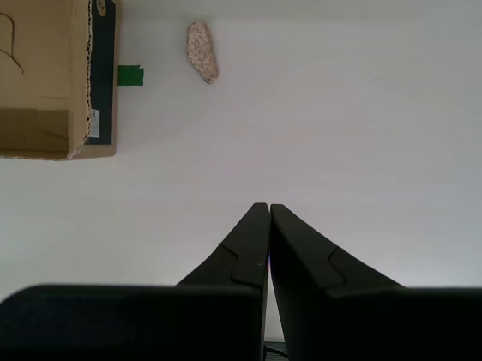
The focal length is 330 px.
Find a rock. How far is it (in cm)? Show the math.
Location: (201, 57)
Endpoints: (194, 22), (206, 82)
Apparent span = sqrt((206 - 194)^2 + (82 - 22)^2) = 61 px
Real span: about 7.1 cm
Distance from the camera = focal length * real span / apparent span = 330 * 7.1 / 61 = 38.4 cm
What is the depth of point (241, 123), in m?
0.399
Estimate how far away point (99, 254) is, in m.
0.414
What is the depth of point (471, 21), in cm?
38.1
